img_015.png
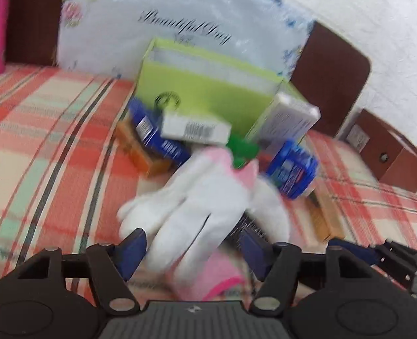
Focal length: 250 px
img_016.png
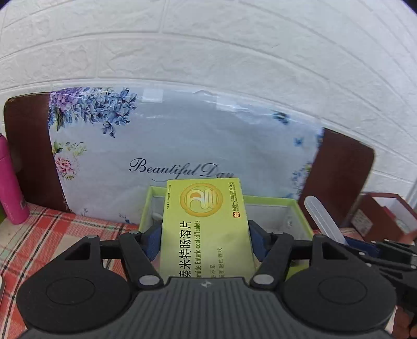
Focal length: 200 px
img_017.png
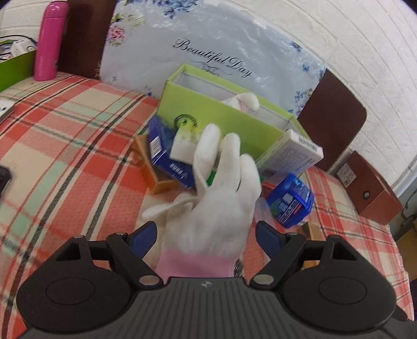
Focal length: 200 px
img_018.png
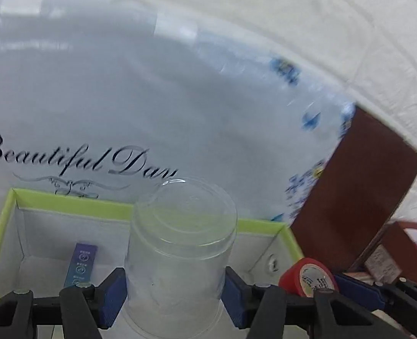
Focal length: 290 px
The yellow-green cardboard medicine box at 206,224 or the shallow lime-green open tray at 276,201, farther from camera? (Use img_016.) the shallow lime-green open tray
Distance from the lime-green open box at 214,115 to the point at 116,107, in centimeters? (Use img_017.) 18 centimeters
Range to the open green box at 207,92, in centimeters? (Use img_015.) 32 centimeters
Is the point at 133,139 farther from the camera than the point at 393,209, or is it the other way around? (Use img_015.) the point at 393,209
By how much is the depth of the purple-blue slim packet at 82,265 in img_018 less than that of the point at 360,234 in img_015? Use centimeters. 11 centimeters
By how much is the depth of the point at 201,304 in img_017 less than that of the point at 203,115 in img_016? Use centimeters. 22 centimeters
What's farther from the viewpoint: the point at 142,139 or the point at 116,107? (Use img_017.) the point at 116,107
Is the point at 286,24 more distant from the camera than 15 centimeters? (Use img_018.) yes
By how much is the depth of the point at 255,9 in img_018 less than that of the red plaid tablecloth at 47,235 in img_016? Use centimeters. 7 centimeters
